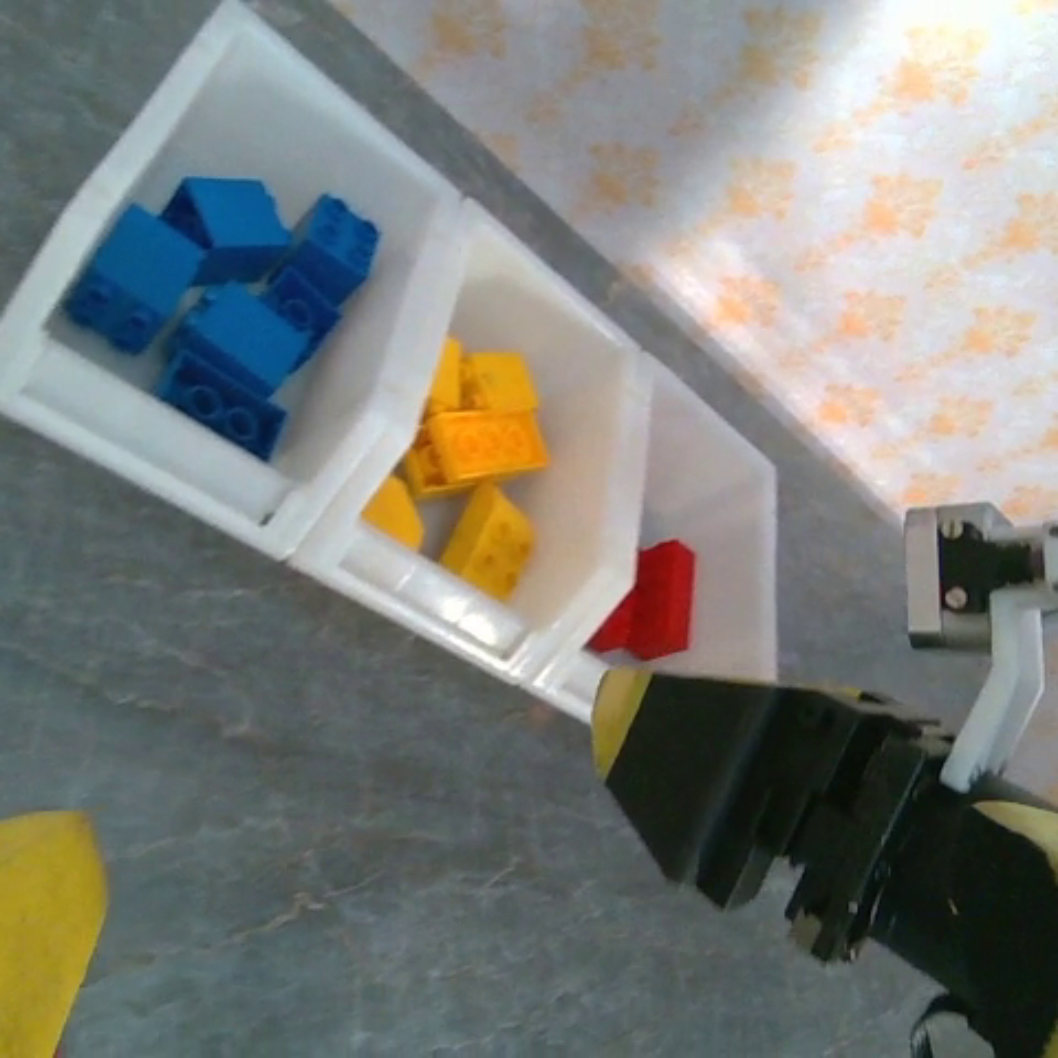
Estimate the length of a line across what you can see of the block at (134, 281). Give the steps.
True size ~ 4.8 cm
Opposite edges: (101, 333), (169, 228)
Size in pixels = sqrt((169 - 101)**2 + (333 - 228)**2) = 125 px
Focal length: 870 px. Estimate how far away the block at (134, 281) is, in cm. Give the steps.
Distance = focal length * true size / size in pixels = 870 * 4.8 / 125 = 33.4 cm
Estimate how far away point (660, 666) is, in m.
0.48
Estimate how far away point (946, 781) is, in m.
0.22
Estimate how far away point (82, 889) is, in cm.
9.2
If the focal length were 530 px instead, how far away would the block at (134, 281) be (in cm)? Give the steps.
Distance = focal length * true size / size in pixels = 530 * 4.8 / 125 = 20.4 cm
